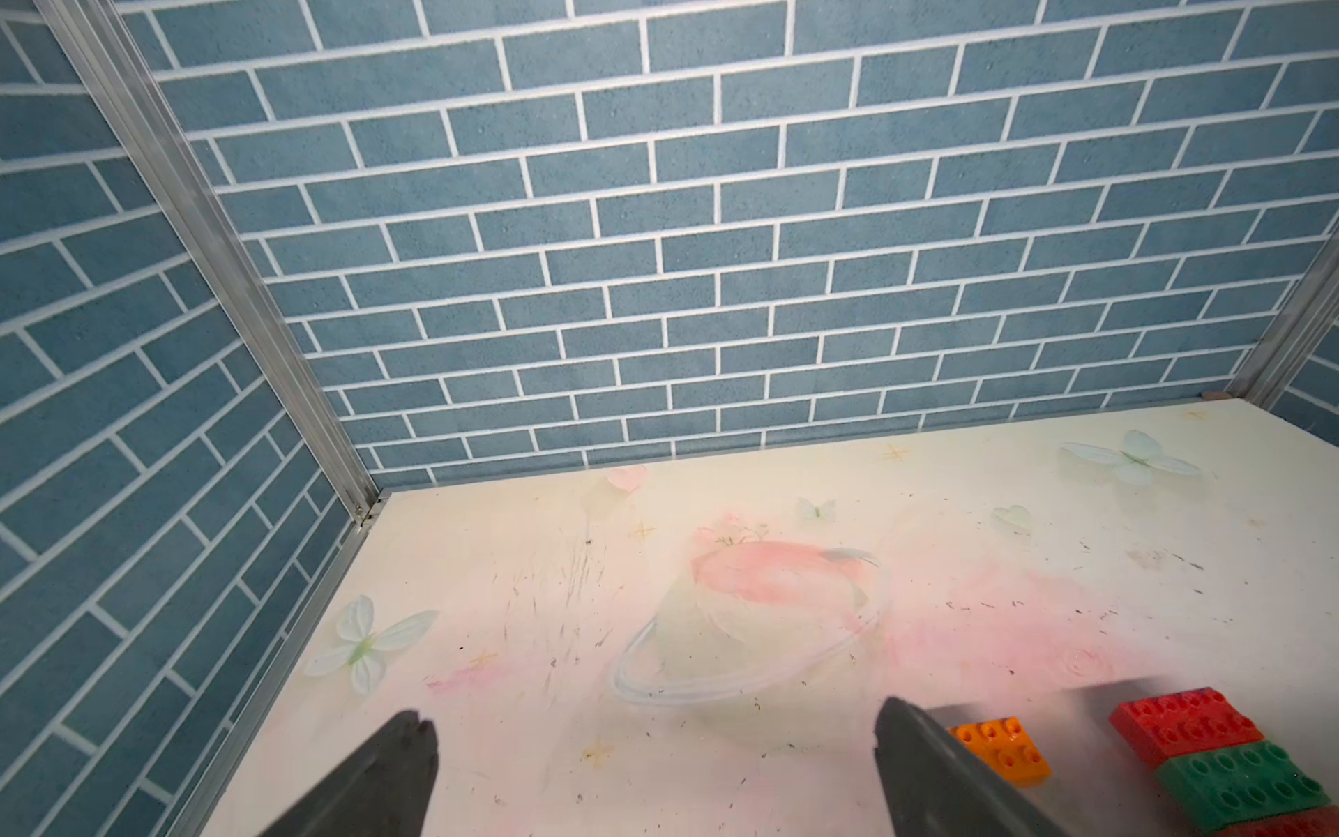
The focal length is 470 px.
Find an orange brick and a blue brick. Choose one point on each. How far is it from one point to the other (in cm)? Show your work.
Orange brick: at (1001, 745), depth ≈ 30.2 cm
Blue brick: at (314, 88), depth ≈ 40.2 cm
Offset across the image ≈ 69.6 cm
Depth offset = 40.2 - 30.2 = 10.0 cm
Distance = sqrt(offset across the image^2 + depth offset^2) = sqrt(69.6^2 + 10.0^2) = 70.3 cm
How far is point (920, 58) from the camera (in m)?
0.405
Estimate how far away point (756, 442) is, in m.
0.630
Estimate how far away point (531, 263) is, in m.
0.491
